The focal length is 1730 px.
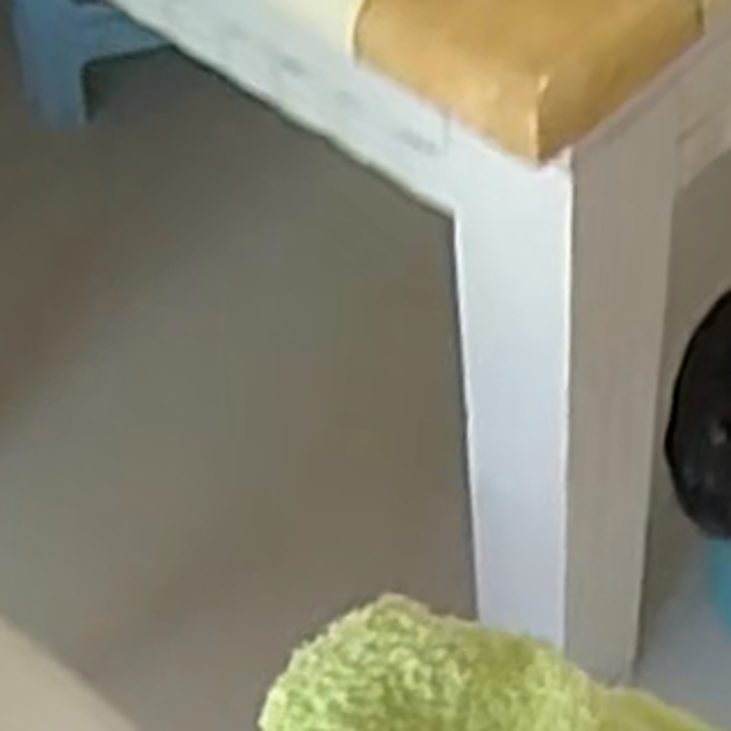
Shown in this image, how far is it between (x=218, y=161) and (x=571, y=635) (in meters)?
0.856

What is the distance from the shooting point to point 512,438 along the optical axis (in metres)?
1.128

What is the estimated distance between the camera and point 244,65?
1.089 metres

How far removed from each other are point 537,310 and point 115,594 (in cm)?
102.4

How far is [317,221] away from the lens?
1.898 m

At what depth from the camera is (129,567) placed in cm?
192.8

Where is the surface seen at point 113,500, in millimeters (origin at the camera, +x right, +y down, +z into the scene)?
(-281, 151, 1929)

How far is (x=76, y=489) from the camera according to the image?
192.2 cm

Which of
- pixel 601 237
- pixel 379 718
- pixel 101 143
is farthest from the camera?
pixel 101 143

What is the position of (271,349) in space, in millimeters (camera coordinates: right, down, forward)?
(-104, -17, 1926)

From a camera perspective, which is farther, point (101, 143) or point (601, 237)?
point (101, 143)

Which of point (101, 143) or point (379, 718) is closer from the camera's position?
point (379, 718)

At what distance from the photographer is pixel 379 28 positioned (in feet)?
3.015

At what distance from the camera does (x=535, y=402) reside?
1.080 meters

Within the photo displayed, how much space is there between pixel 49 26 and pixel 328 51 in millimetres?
856

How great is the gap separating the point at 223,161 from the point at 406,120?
35.42 inches

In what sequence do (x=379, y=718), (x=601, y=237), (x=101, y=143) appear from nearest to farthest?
(x=379, y=718) < (x=601, y=237) < (x=101, y=143)

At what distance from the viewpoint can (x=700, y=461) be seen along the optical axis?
50.19 inches

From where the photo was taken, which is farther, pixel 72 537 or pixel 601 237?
pixel 72 537

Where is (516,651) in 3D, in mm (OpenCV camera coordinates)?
(42, 79, 474)

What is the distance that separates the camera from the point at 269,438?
193.6 cm

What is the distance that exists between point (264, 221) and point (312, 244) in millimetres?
58

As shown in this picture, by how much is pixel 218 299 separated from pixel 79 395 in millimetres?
188
